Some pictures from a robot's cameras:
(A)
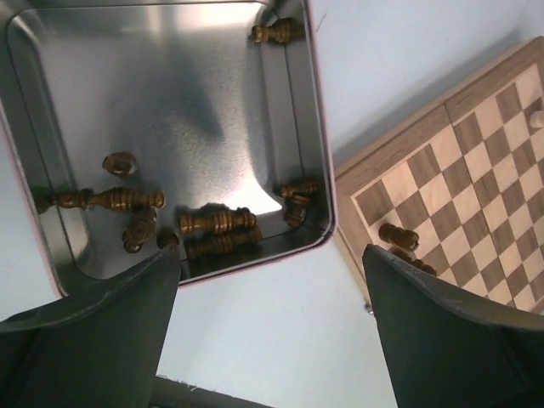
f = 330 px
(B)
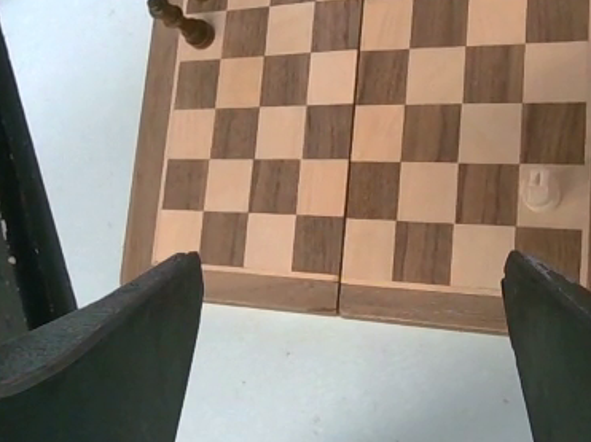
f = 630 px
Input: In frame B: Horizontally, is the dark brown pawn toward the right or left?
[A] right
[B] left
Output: [B] left
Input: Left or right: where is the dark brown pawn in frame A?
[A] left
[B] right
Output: [B] right
